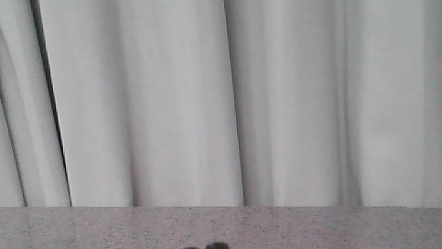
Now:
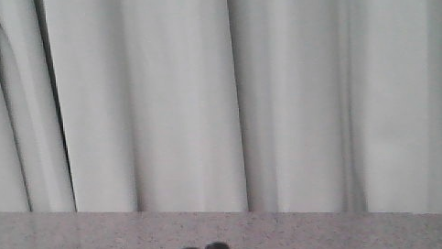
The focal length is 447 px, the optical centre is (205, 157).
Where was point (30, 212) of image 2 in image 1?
[25, 207]
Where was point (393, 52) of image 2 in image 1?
[388, 46]
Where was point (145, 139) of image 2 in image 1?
[140, 134]
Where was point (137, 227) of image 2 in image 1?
[133, 222]
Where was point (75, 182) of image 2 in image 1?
[70, 177]
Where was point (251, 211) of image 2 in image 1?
[246, 205]
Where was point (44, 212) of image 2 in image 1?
[39, 207]
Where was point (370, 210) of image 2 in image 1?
[365, 204]
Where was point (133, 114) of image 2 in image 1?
[128, 109]
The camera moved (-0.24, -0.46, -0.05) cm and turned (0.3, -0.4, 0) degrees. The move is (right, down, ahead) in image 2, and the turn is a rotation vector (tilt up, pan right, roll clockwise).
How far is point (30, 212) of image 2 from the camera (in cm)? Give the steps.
Match in image 1: (25, 207)
Lens distortion: small
Without the rotation = (25, 207) rotated by (-0.3, 0.4, 0) degrees = (29, 209)
Parallax in y = 209 − 212 = -3 px, too small to triangulate
Depth by eye ≈ 69.7 cm
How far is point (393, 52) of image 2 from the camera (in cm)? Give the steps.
Match in image 1: (388, 46)
Lens distortion: small
Without the rotation = (388, 46) rotated by (-0.3, 0.4, 0) degrees = (391, 48)
Parallax in y = 48 − 52 = -4 px, too small to triangulate
Depth by eye ≈ 56.3 cm
